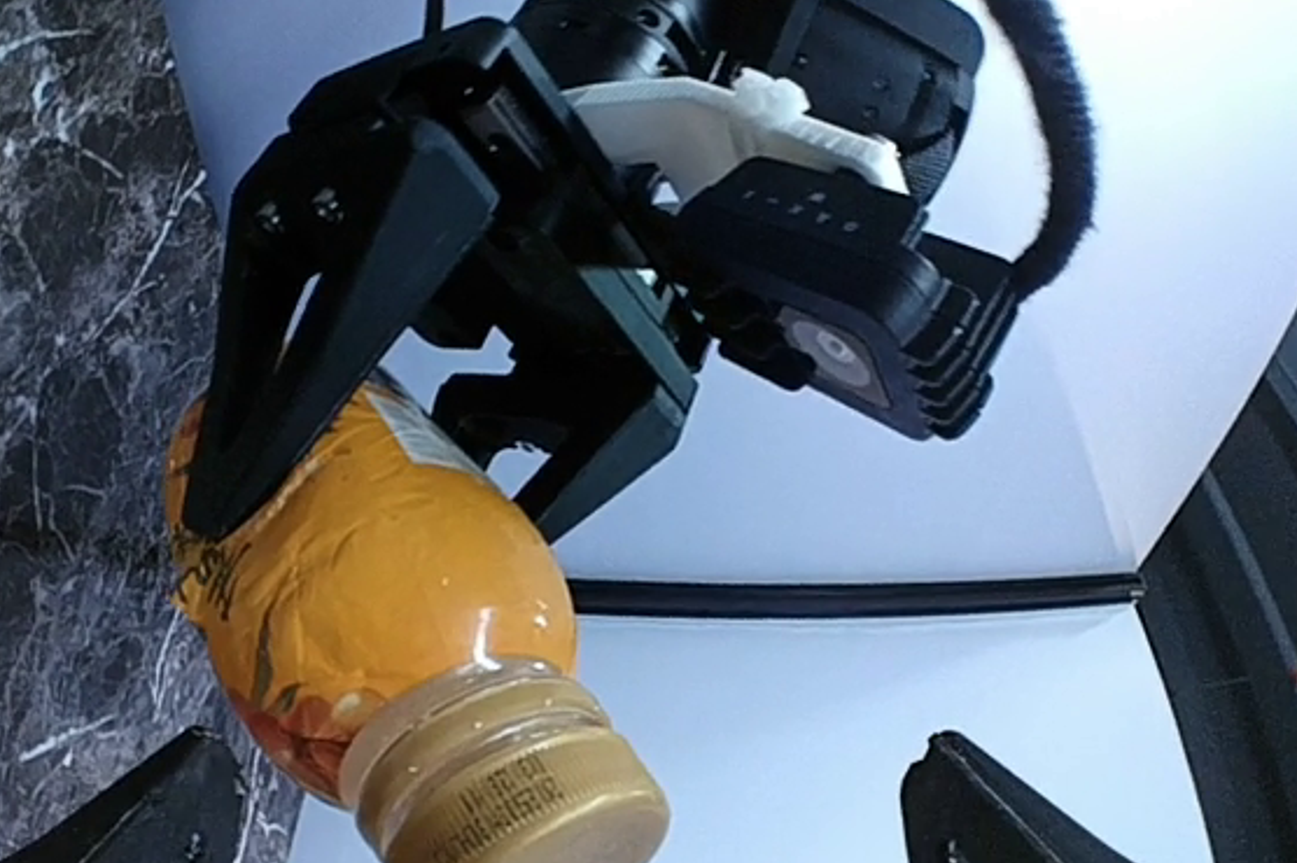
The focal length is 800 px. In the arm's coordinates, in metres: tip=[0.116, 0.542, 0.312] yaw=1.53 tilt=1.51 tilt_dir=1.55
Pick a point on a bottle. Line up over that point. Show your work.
Bottle: pixel (386, 614)
Going straight down, the gripper lands at: (576, 787)
Error right in the picture ~ 0.016 m, ignoring height (the point only appears left of the landing spot because of the viewpoint)
Error up in the picture ~ 0.014 m
Picture right, in the arm's axes = (cos(yaw), sin(yaw)) = (cos(1.53), sin(1.53)) = (0.041, 0.999)
Picture up, in the arm's axes = (-sin(yaw), cos(yaw)) = (-0.999, 0.041)
Move = error right * picture right + error up * picture up = 0.016 * (0.041, 0.999) + 0.014 * (-0.999, 0.041) = (-0.013, 0.017) m
Target = tip + move = (0.116, 0.542) + (-0.013, 0.017) = (0.103, 0.559) m
Distance to move = sqrt((-0.013)**2 + 0.017**2) = 0.021 m
Already lined up (within 0.02 m)? 0.021 >= 0.02, so no
